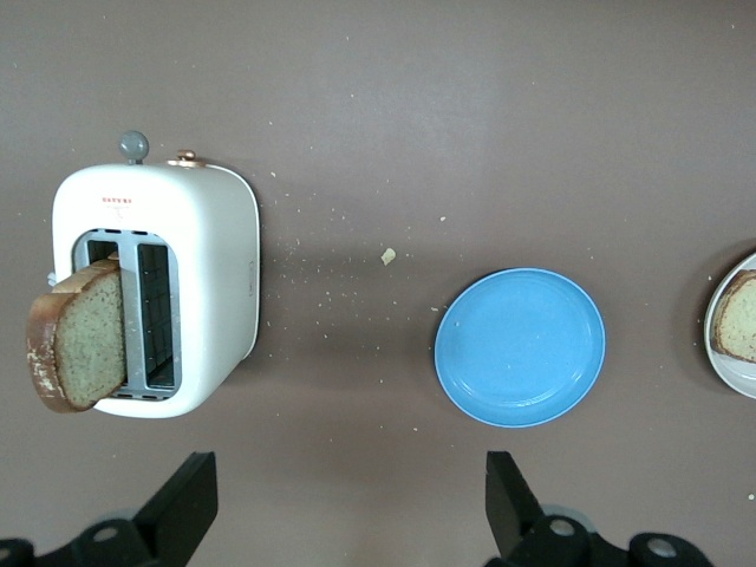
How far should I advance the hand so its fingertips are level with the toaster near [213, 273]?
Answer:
0.228 meters.
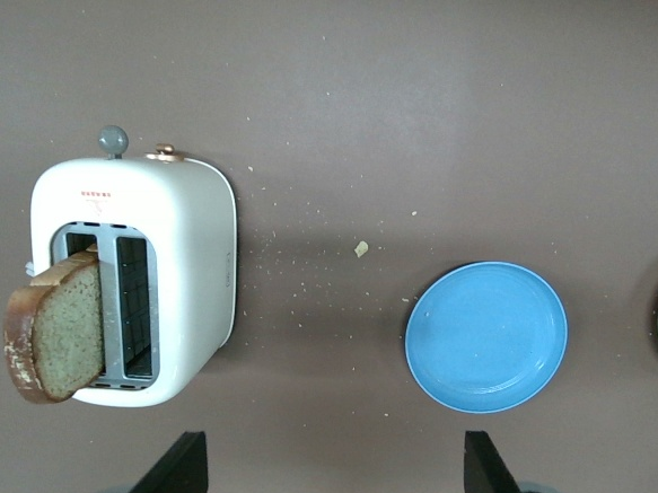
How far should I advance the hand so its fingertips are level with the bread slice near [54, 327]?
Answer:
0.162 meters.
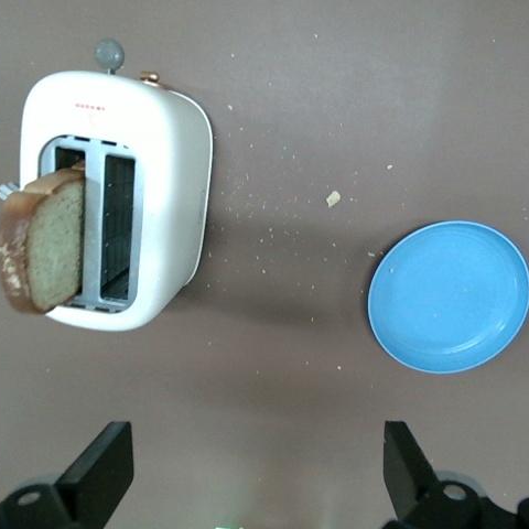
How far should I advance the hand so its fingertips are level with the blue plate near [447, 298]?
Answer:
0.374 meters.
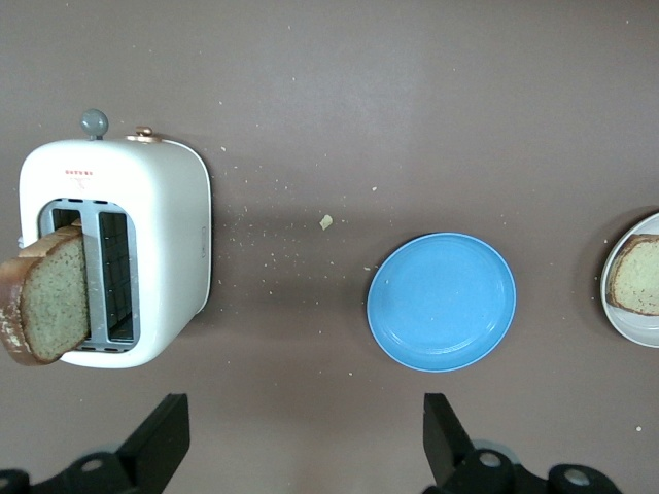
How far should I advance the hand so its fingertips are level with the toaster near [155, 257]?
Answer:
0.206 meters.
